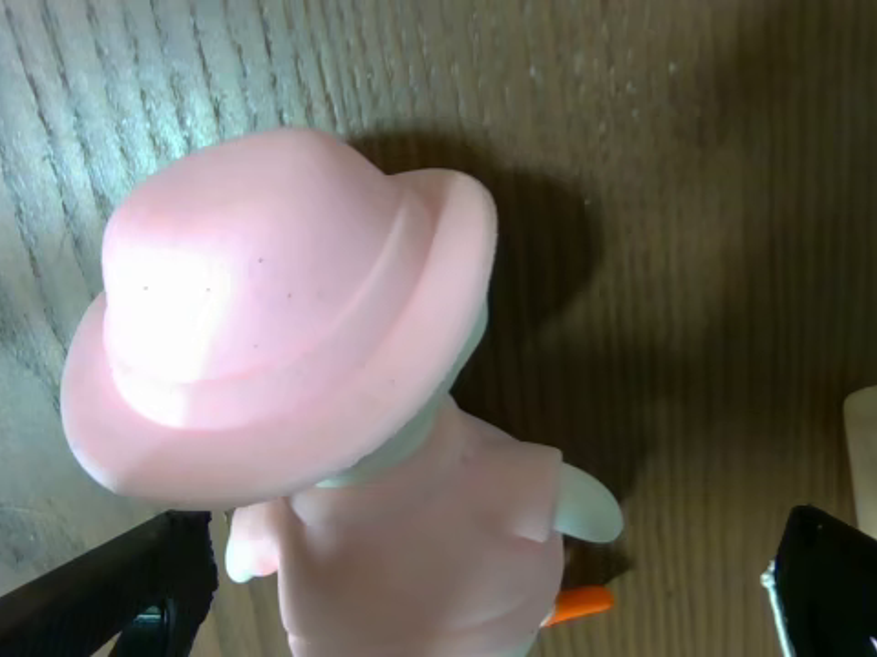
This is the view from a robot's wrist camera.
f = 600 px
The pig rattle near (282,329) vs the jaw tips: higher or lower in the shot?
higher
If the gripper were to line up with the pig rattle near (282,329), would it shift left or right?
left
